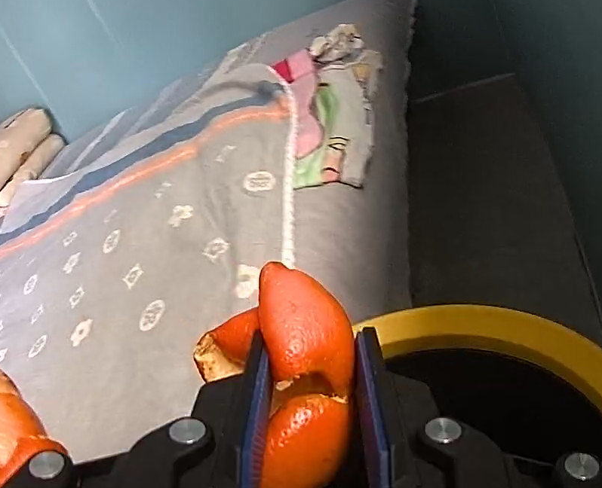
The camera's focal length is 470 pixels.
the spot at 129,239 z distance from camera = 28.9 inches
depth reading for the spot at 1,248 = 44.8 inches
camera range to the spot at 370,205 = 24.2 inches
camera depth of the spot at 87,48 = 72.0 inches
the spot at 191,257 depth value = 24.1 inches
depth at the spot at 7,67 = 77.4 inches
